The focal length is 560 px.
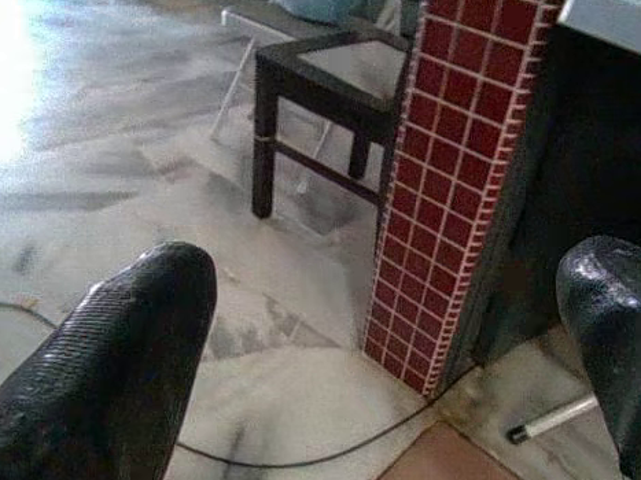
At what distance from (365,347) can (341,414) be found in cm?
15.0

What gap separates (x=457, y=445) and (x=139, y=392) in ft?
3.148

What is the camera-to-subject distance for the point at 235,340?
1063mm

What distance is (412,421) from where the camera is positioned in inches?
37.53

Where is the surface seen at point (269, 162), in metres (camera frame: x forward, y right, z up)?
(1.280, -0.113, 0.175)

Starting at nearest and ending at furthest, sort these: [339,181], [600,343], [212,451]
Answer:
[600,343]
[212,451]
[339,181]

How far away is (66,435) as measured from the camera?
59 mm

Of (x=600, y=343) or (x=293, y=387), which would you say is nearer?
(x=600, y=343)

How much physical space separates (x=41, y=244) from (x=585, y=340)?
51.01 inches

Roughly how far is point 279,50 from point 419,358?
68.9 centimetres

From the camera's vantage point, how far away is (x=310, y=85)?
1.077 meters

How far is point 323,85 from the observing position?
3.464ft

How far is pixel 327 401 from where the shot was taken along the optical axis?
3.199 ft

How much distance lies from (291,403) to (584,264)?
92.1 cm

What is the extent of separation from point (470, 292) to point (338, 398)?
303 millimetres

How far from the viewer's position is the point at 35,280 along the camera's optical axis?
1137 millimetres

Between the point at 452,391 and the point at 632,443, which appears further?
the point at 452,391

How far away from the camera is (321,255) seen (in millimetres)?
1257

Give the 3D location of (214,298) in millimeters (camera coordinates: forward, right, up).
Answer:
(105, -19, -11)

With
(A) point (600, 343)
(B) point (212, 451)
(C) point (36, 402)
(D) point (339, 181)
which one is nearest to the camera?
(C) point (36, 402)

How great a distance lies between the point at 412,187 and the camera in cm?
83.1

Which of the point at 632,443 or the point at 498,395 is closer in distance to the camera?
the point at 632,443

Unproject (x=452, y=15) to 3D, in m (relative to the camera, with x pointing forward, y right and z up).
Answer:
(0.673, 0.160, 0.272)
